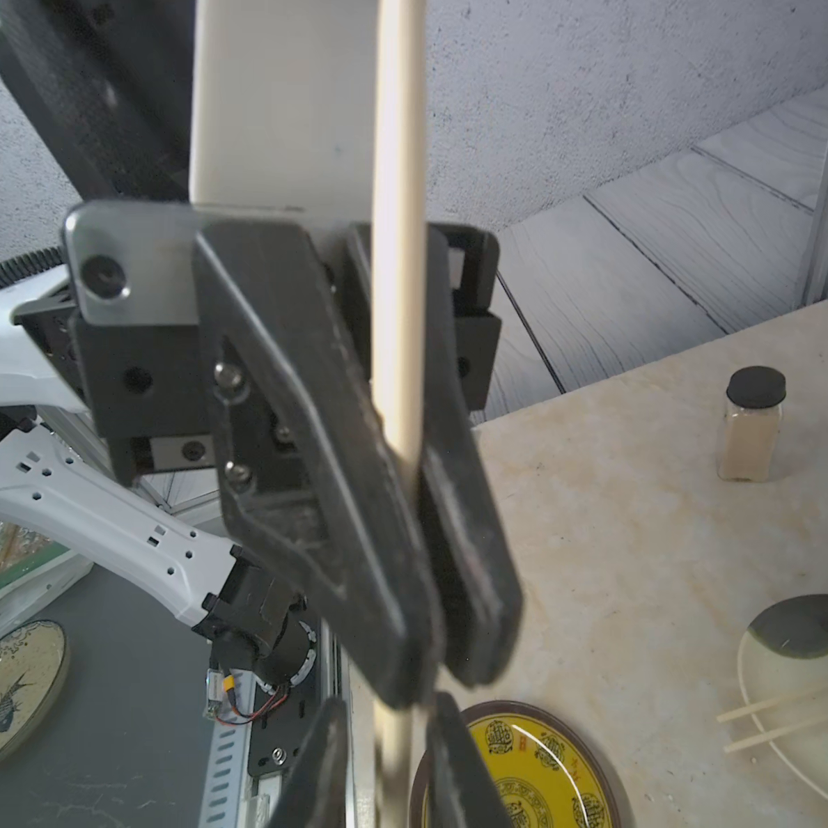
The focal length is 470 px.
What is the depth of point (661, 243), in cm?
57.9
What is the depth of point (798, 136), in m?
0.52
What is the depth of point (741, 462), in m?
0.45
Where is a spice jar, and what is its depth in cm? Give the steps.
Pixel: (753, 411)
Edge pixels: (744, 480), (759, 366)
Size in pixels = sqrt((759 - 744)^2 + (480 - 366)^2) = 115 px
Real size: about 10.6 cm
Distance = focal length * real size / size in pixels = 470 * 10.6 / 115 = 43.3 cm
